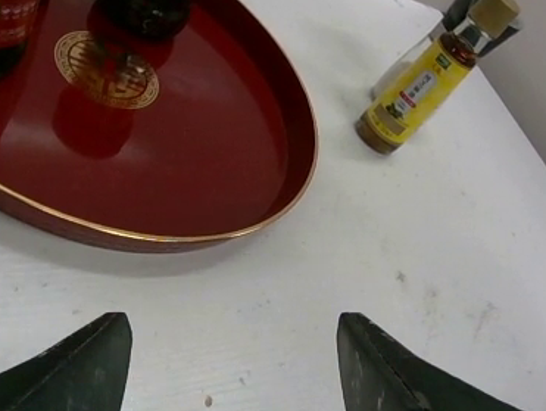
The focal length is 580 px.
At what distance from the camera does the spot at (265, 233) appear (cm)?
37.6 cm.
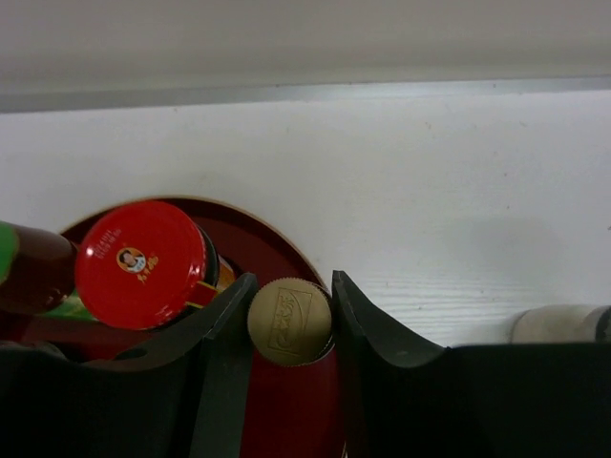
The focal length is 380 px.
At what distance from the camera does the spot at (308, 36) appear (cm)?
33.6 cm.
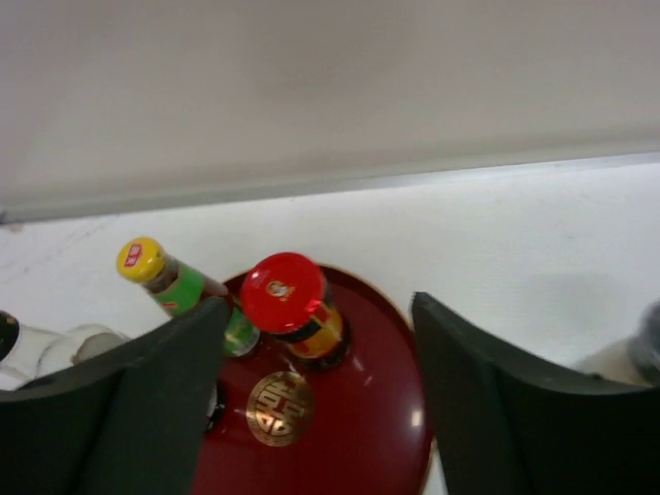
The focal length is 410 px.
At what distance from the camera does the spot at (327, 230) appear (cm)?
49.2 cm.
